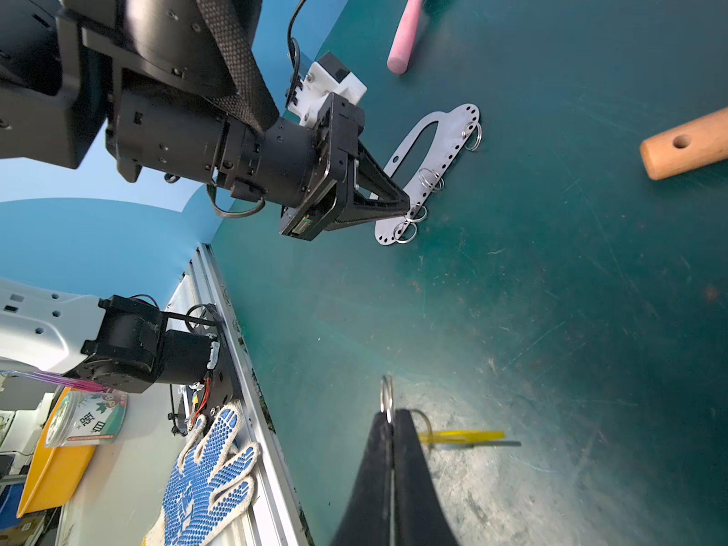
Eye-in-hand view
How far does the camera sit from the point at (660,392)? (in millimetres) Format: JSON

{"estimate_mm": 140}

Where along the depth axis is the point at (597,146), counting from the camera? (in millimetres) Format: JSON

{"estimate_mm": 187}

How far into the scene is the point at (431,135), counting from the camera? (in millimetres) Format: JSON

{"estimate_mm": 300}

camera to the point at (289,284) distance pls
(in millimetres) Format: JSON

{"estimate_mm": 400}

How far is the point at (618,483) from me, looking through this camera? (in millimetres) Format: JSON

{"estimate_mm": 143}

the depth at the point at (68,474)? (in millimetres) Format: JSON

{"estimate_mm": 673}

